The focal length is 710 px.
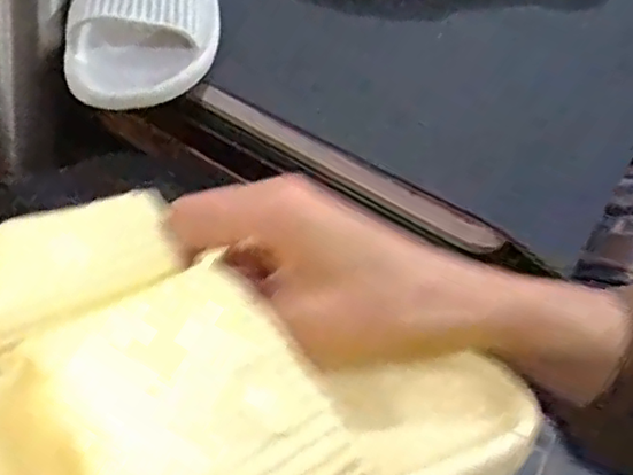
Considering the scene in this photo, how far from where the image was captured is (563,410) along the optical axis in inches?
15.51

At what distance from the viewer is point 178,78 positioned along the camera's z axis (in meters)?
0.464

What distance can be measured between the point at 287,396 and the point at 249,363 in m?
0.016

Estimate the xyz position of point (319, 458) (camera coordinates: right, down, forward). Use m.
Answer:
(0.000, 0.066, 0.216)

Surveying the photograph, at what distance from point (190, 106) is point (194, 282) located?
0.913ft

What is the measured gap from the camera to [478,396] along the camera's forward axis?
1.066 feet

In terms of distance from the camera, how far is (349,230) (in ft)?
0.967

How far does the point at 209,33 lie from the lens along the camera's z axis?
50.3 cm

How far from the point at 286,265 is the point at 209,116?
258 millimetres

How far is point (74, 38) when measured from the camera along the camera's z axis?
1.563 ft

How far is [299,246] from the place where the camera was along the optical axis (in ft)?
0.918

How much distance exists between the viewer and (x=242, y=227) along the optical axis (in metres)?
0.279

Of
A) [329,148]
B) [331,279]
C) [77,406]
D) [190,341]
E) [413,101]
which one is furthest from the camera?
[413,101]

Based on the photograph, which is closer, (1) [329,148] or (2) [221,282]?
(2) [221,282]

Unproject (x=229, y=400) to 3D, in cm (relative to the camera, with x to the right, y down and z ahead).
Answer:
(-2.7, 5.0, 21.9)

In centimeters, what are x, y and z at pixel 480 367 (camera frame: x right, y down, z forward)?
(7.3, 6.0, 34.2)

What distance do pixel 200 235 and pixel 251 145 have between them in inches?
9.38

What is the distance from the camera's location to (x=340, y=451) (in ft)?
0.721

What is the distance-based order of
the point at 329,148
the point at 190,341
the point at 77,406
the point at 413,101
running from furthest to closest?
the point at 413,101 → the point at 329,148 → the point at 190,341 → the point at 77,406

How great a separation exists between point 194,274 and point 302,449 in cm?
7.5

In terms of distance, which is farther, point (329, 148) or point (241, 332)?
point (329, 148)

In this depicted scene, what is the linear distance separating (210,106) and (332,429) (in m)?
0.326

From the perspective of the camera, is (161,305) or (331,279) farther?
(331,279)
